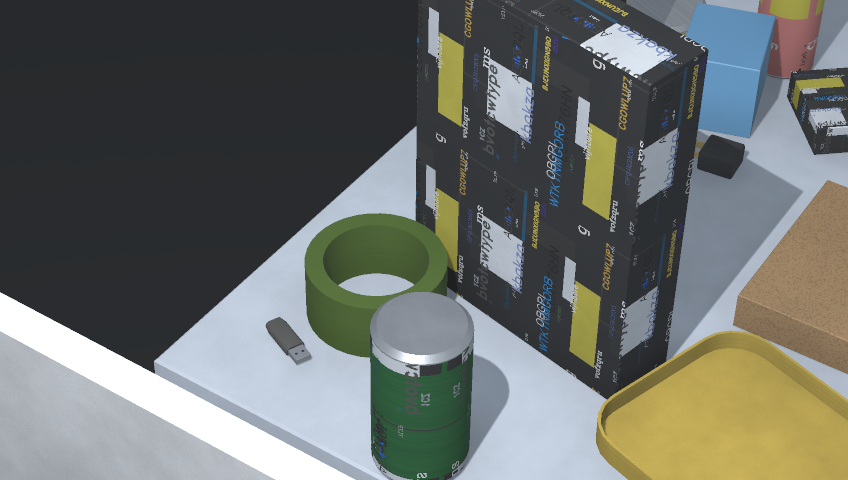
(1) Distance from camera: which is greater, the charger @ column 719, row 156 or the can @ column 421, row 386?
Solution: The charger
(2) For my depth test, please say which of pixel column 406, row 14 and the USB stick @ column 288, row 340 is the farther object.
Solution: Pixel column 406, row 14
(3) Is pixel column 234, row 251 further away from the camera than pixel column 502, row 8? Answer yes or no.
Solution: Yes
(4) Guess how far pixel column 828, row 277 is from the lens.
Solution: 1.37 meters
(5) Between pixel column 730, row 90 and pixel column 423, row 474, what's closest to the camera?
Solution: Pixel column 423, row 474
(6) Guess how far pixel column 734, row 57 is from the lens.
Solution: 1.50 meters
